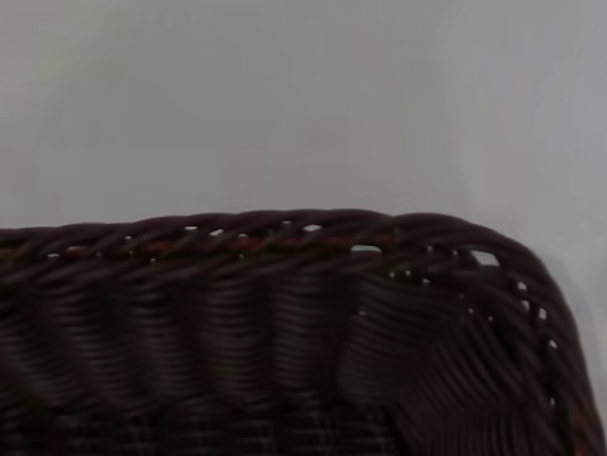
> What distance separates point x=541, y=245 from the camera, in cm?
About 31.9 centimetres.
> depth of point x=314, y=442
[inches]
About 12.0 inches.
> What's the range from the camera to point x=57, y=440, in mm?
About 305 millimetres.
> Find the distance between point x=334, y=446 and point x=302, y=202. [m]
About 0.091 metres.
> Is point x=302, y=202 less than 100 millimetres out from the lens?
No.
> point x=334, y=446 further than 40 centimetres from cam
No.
